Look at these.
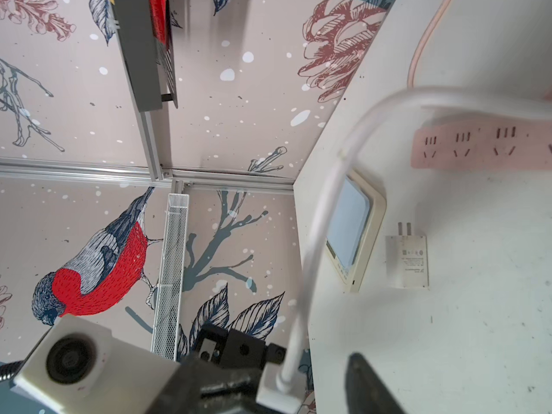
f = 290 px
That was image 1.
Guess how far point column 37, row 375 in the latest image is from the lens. In camera coordinates, point column 37, row 375 in the latest image has a depth of 13.5 centimetres.
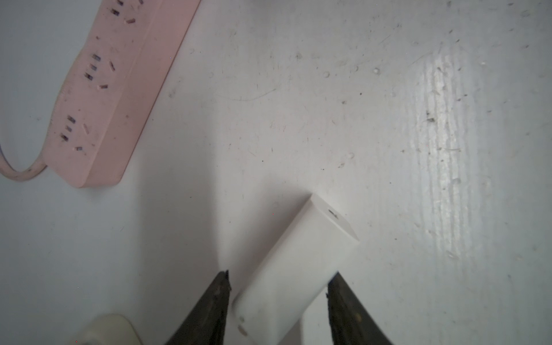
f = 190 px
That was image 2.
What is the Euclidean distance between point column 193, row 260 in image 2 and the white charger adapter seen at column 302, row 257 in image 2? Straight-line distance, point column 193, row 260 in image 2 to the white charger adapter seen at column 302, row 257 in image 2: 9.2 centimetres.
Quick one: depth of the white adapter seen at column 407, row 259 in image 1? The depth of the white adapter seen at column 407, row 259 in image 1 is 35.3 centimetres.
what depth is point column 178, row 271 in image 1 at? The picture puts point column 178, row 271 in image 1 at a depth of 70.8 centimetres.
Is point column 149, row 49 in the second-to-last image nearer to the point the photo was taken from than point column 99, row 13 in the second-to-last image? yes
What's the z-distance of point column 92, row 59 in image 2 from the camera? Looking through the camera, point column 92, row 59 in image 2 is about 12.7 centimetres away.
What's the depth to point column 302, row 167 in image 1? The depth of point column 302, row 167 in image 1 is 90.5 centimetres.
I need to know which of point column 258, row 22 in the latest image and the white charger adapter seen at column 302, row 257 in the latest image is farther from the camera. Between point column 258, row 22 in the latest image and the white charger adapter seen at column 302, row 257 in the latest image, the one lying at greater depth is point column 258, row 22 in the latest image.
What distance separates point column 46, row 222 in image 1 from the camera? Point column 46, row 222 in image 1 has a depth from the camera of 74.0 centimetres.
